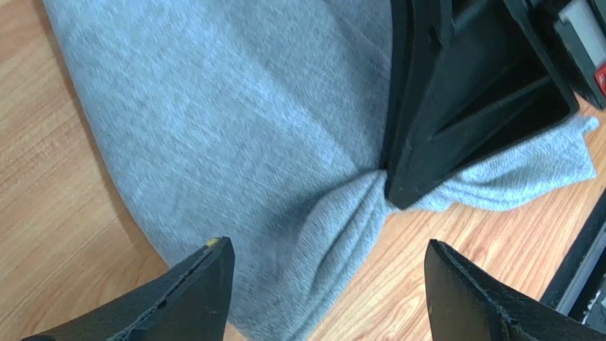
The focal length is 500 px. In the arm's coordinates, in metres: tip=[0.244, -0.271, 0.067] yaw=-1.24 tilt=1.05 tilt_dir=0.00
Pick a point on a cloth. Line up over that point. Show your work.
Cloth: at (220, 14)
Where the gripper would land: (266, 251)
Gap right in the picture ≈ -0.021 m
Gap up in the picture ≈ 0.090 m
Picture right, in the arm's axes = (cos(yaw), sin(yaw)) = (cos(-1.24), sin(-1.24)) = (0.325, -0.946)
Picture up, in the arm's axes = (-sin(yaw), cos(yaw)) = (0.946, 0.325)
Move = gap right · picture right + gap up · picture up = -0.021 · (0.325, -0.946) + 0.090 · (0.946, 0.325) = (0.078, 0.049) m
Target = tip + move = (0.244, -0.271) + (0.078, 0.049) = (0.322, -0.222) m
Distance to move = √(0.078² + 0.049²) = 0.092 m
Already lined up (within 0.02 m)? 0.092 ≥ 0.02, so no
